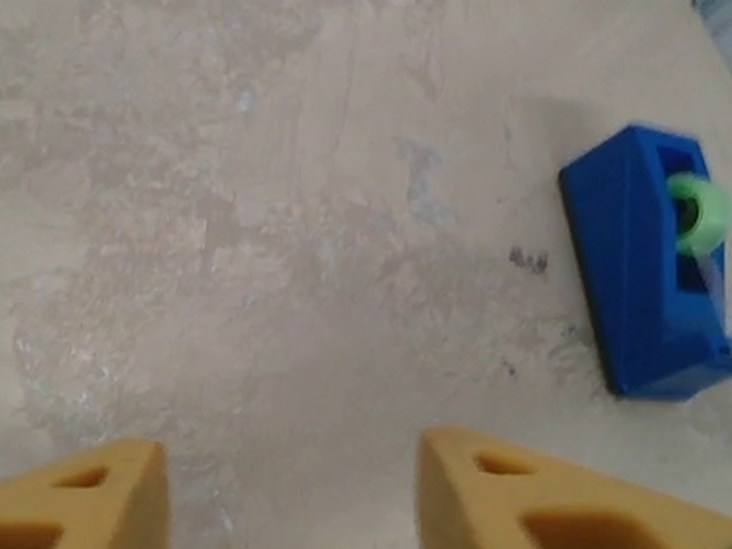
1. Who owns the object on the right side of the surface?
The photo can't tell us who owns it.
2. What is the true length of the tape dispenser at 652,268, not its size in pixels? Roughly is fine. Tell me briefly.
Roughly 16 centimeters at its longest.
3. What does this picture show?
A blue tape dispenser with a green-cored roll sits on a worn, pale surface, with two yellow gripper fingers at the bottom edge.
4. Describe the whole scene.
The camera looks down at a scuffed, pale surface with patchy marks and a few dark smudges. A blue tape dispenser stands on the right side, and most of the rest of the surface is empty. Two yellow gripper fingers reach into view from the bottom corners.
